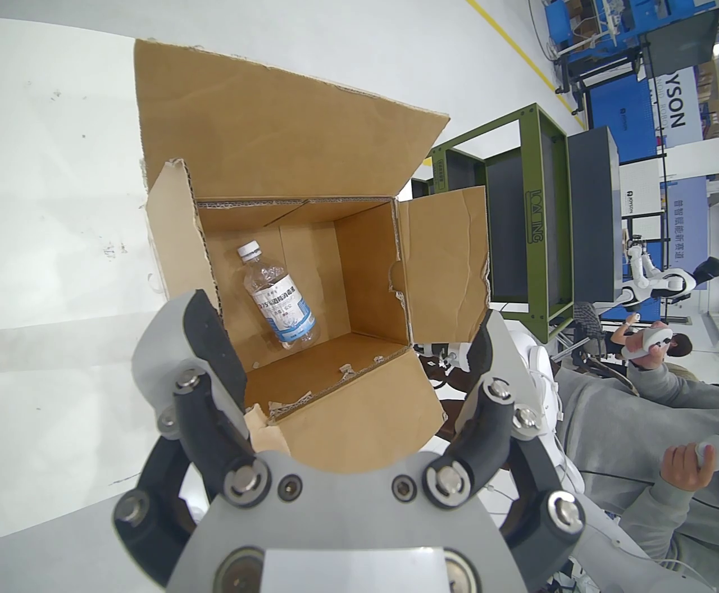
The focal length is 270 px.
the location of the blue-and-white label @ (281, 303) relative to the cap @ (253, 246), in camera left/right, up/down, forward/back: 3.7 cm to the right, 7.4 cm down and 0.2 cm back
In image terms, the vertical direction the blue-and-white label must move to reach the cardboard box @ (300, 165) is up.
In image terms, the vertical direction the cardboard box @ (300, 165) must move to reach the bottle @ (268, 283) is down.
